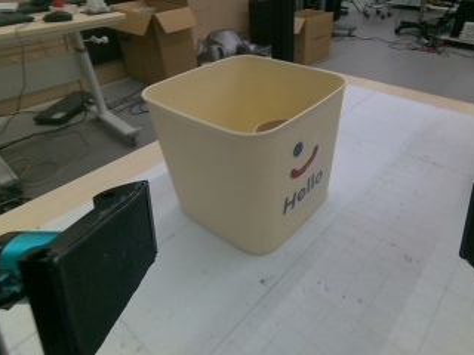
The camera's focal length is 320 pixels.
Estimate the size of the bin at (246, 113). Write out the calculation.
Actual size: about 21.9 cm
Edges: (232, 56), (292, 233)
Size in pixels = sqrt((292 - 232)^2 + (233 - 56)^2) = 187 px
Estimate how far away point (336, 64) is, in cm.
273.1
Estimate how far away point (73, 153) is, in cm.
165.2
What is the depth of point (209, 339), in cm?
25.7
